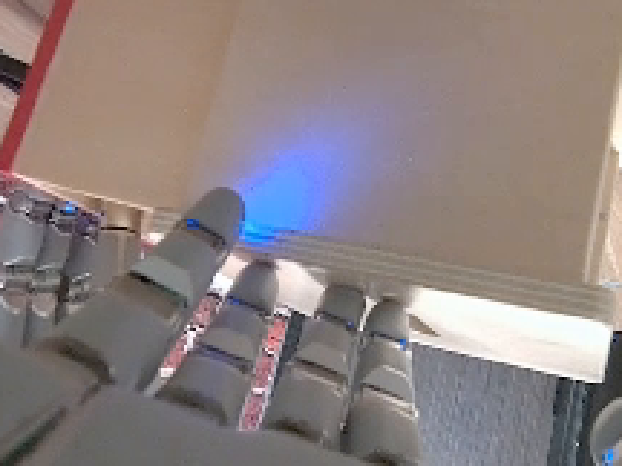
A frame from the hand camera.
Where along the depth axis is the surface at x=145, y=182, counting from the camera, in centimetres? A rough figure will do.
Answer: roughly 25 centimetres
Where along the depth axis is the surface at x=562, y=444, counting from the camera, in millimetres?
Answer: roughly 1883 millimetres
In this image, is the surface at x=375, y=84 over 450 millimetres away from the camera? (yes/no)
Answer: no
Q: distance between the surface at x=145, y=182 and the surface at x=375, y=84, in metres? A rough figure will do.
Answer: roughly 0.10 metres
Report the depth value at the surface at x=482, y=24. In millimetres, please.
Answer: roughly 195 millimetres
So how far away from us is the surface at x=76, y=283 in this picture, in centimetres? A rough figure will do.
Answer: roughly 33 centimetres
